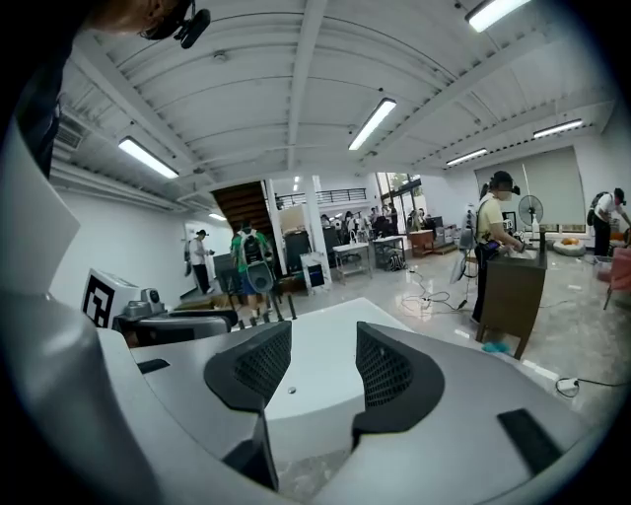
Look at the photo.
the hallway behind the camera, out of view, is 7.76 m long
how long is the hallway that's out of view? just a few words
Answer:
7.76 m long
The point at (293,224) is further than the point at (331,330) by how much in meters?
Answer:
~3.86 m.
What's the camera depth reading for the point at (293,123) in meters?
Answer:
~1.66 m.
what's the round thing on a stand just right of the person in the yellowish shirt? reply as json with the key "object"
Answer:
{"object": "fan"}
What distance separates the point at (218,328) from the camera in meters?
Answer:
~0.12 m.
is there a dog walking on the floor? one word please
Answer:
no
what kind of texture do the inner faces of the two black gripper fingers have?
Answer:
a bumpy, grid-like texture
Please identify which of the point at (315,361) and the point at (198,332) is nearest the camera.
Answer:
The point at (198,332).
